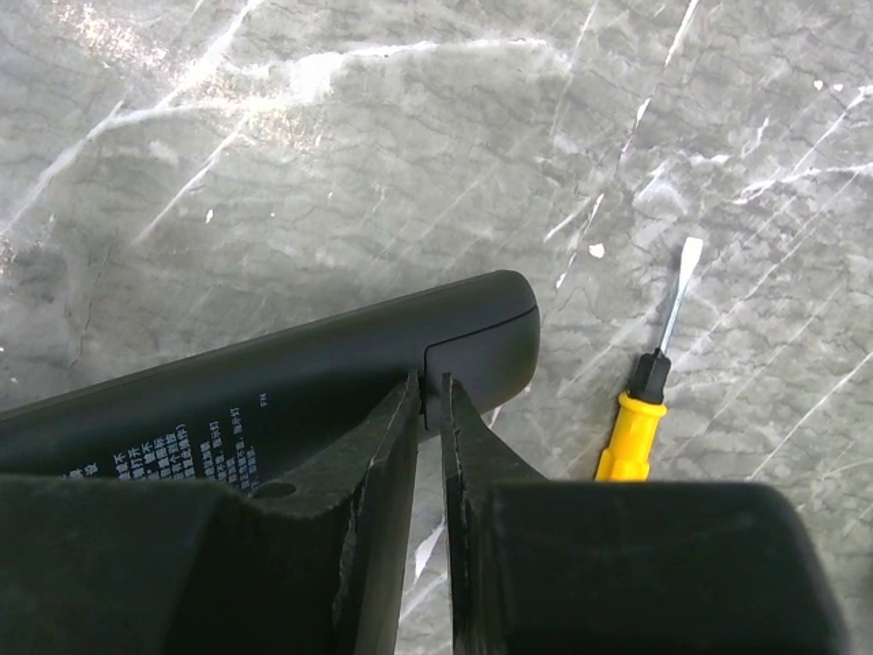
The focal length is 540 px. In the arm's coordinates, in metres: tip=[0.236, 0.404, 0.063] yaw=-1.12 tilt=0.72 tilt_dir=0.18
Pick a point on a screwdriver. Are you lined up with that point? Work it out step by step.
Screwdriver: pixel (622, 460)
Spot straight below the gripper: (423, 386)
Error right in the picture ≈ 0.088 m
Error up in the picture ≈ -0.049 m
Picture right, in the arm's axes = (cos(yaw), sin(yaw)) = (cos(-1.12), sin(-1.12)) = (0.436, -0.900)
Picture up, in the arm's axes = (-sin(yaw), cos(yaw)) = (0.900, 0.436)
Move = error right * picture right + error up * picture up = 0.088 * (0.436, -0.900) + (-0.049) * (0.900, 0.436) = (-0.006, -0.101) m
New position = tip + move = (0.236, 0.404) + (-0.006, -0.101) = (0.230, 0.303) m
Length of the move = sqrt((-0.006)^2 + (-0.101)^2) = 0.101 m
Lined up (within 0.02 m)? 0.101 >= 0.02, so no
